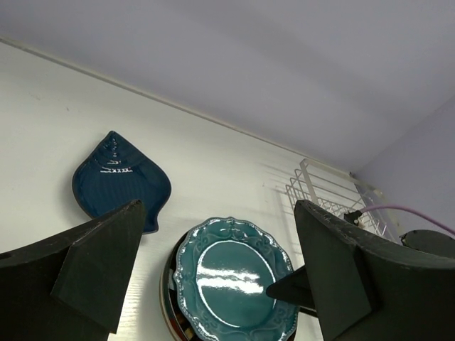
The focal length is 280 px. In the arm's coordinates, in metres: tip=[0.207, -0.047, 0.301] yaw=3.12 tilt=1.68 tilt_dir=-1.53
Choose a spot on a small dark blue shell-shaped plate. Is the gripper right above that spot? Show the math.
Small dark blue shell-shaped plate: pixel (117, 175)
Spot straight below the gripper: below the image
Gap right in the image ≈ -0.054 m
Gap up in the image ≈ 0.236 m
Image right, in the arm's axes = (cos(yaw), sin(yaw)) = (cos(3.12), sin(3.12)) = (-1.000, 0.022)
Image up, in the arm's axes = (-sin(yaw), cos(yaw)) = (-0.022, -1.000)
Move = gap right × image right + gap up × image up = -0.054 × (-1.000, 0.022) + 0.236 × (-0.022, -1.000) = (0.049, -0.237) m
Goal = tip + move = (0.207, -0.047) + (0.049, -0.237) = (0.256, -0.284) m
Length of the move = √(0.049² + (-0.237)²) = 0.242 m
Lined up (within 0.02 m)? 0.242 ≥ 0.02, so no
